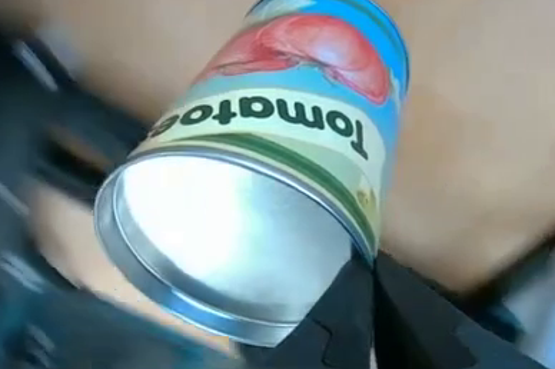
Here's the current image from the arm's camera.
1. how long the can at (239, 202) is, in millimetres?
112
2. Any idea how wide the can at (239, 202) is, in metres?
0.061
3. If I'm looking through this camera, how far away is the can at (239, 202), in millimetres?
118
